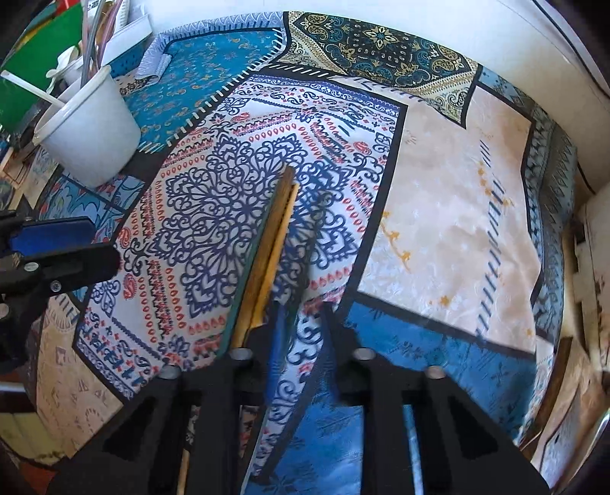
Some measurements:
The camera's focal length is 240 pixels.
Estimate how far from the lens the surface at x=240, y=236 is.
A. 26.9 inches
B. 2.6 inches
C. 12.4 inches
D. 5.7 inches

D. 5.7 inches

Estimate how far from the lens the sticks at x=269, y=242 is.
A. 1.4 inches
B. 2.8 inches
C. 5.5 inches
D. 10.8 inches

C. 5.5 inches

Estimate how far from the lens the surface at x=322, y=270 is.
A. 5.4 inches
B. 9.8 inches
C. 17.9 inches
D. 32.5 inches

A. 5.4 inches

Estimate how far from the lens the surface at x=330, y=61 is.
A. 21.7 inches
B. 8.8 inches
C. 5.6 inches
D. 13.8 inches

B. 8.8 inches

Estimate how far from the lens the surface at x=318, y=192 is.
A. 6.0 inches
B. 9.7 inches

A. 6.0 inches

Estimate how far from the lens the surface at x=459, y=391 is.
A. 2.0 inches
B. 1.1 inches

A. 2.0 inches

